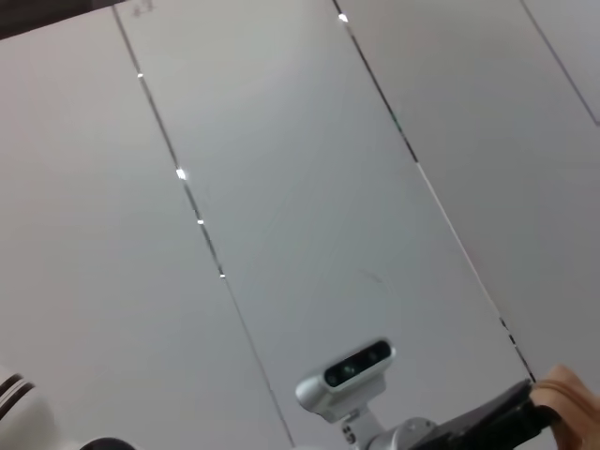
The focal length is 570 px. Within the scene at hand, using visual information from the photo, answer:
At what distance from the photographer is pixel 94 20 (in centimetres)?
101.2

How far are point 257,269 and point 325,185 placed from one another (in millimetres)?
190

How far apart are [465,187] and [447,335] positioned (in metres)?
0.261

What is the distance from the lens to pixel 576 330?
0.944 metres

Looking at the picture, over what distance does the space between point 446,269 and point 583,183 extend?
0.306 metres

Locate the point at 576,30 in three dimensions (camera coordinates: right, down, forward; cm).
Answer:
(52.6, -38.2, 111.6)

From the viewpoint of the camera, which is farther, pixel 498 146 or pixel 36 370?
pixel 498 146

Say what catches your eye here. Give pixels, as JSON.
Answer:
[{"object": "bag", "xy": [571, 388]}]

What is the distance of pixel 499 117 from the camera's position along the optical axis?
1.044m

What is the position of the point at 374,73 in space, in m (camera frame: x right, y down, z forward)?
(0.125, -0.280, 1.044)

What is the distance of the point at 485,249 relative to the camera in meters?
0.967

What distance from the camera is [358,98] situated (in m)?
1.031

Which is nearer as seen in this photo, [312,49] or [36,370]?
[36,370]

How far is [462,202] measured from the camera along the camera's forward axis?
98.7 cm

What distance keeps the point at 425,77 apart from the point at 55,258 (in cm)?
70.9

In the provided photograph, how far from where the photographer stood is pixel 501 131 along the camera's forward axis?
1.037 metres

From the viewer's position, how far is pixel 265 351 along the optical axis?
0.882 m
